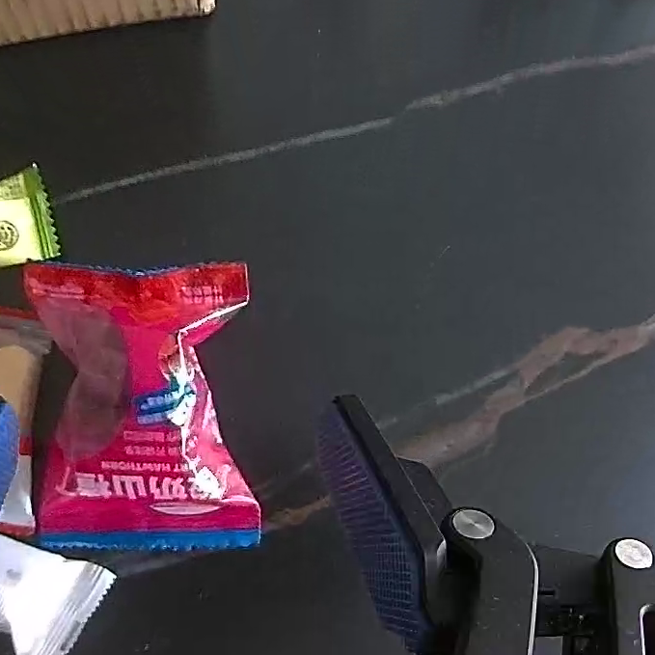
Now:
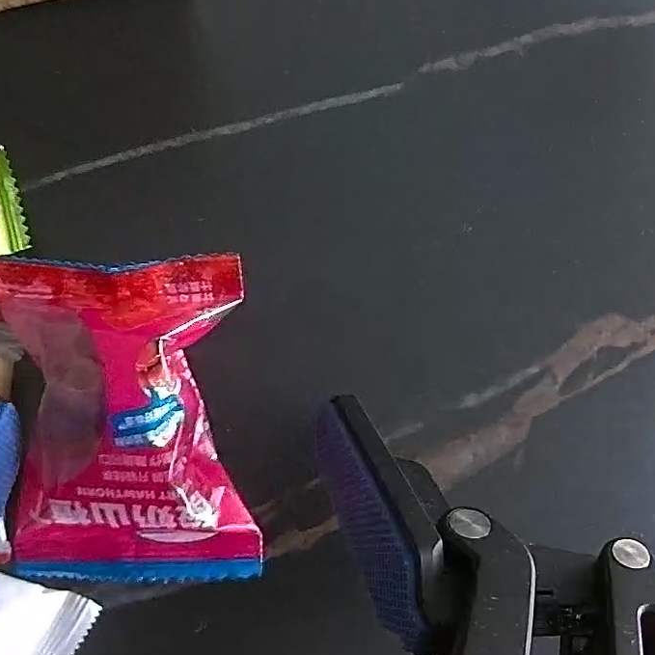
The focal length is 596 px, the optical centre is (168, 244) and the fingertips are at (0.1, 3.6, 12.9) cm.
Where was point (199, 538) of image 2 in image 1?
[205, 510]
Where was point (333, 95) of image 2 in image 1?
[330, 127]
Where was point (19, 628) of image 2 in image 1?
[41, 594]
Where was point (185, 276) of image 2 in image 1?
[200, 281]
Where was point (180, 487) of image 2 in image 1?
[192, 462]
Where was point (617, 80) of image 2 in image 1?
[591, 116]
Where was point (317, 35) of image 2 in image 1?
[319, 71]
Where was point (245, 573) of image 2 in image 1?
[245, 542]
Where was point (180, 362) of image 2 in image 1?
[192, 356]
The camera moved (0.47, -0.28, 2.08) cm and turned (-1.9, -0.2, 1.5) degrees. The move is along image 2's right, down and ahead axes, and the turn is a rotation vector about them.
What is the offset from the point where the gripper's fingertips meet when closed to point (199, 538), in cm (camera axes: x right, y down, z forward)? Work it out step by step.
Same point in image 1: (205, 510)
Lens distortion: too large to triangulate
Depth by eye ≈ 11.3 cm
Right of the camera ≈ 0.6 cm
Down from the camera ≈ 6.1 cm
Offset = (right, down, depth) - fingertips = (0.6, 6.1, 11.3) - (0.1, 3.6, 12.9) = (0.5, 2.5, -1.6) cm
Between the fingers? no
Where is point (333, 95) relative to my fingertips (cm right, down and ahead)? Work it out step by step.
Same point in image 1: (330, 127)
Lens distortion: small
With the camera's turn undone = (330, 127) rotated by (1.9, 0.2, -1.5) degrees = (330, 102)
Parallax in y = 102 - 95 = 7 px, too small to triangulate
Depth by eye ≈ 16.0 cm
Right of the camera ≈ 4.7 cm
Down from the camera ≈ -4.2 cm
Offset = (right, down, depth) - fingertips = (4.7, -4.2, 16.0) - (0.1, 3.6, 12.9) = (4.6, -7.8, 3.1) cm
Between the fingers? no
